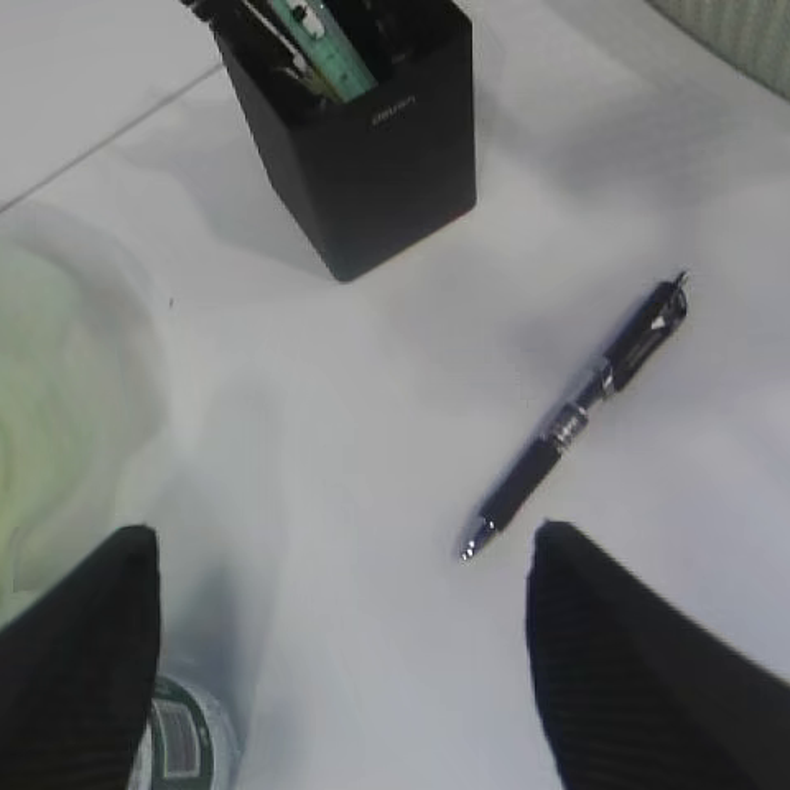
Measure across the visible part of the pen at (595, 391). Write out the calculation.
Actual size ≈ 14.0 cm
Edges: (460, 555), (683, 287)
Size in the image = √((683 − 460)² + (555 − 287)²) = 349 px
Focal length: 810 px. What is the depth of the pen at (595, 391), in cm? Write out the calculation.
Distance from the camera = focal length × actual size / size in the image = 810 × 14.0 / 349 = 32.5 cm
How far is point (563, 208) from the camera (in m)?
0.365
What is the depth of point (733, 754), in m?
0.065
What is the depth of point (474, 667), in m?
0.291
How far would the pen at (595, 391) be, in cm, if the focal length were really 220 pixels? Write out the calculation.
Distance from the camera = focal length × actual size / size in the image = 220 × 14.0 / 349 = 8.8 cm
